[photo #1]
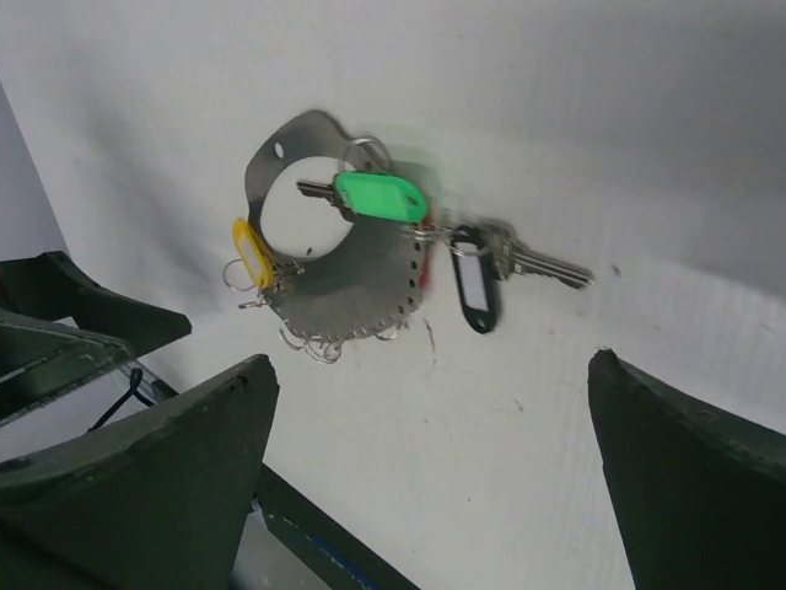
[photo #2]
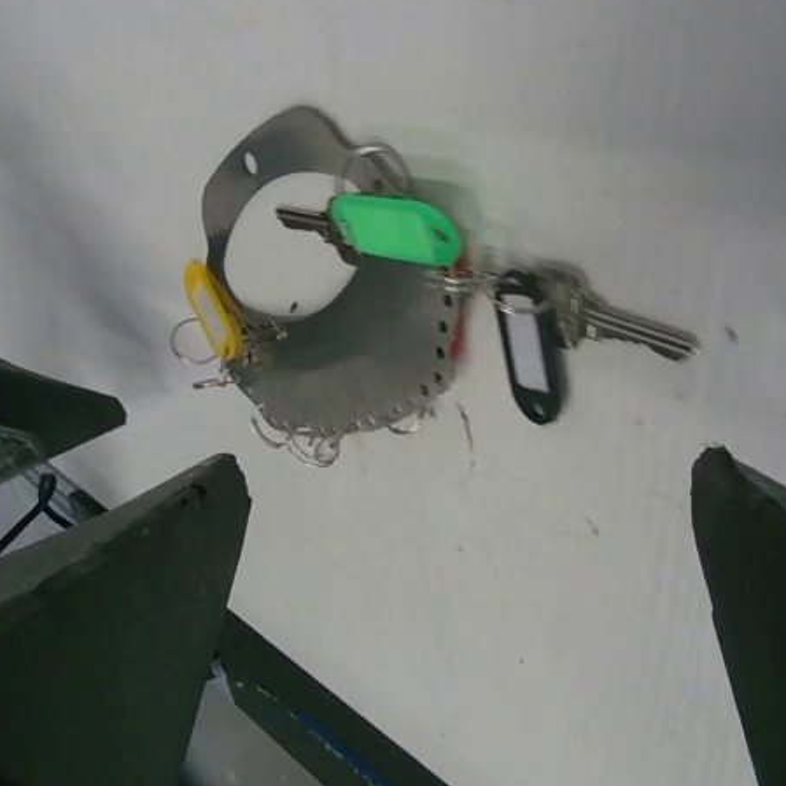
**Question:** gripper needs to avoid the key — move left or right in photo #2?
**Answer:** Left

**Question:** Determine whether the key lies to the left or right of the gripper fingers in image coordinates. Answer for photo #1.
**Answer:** Right

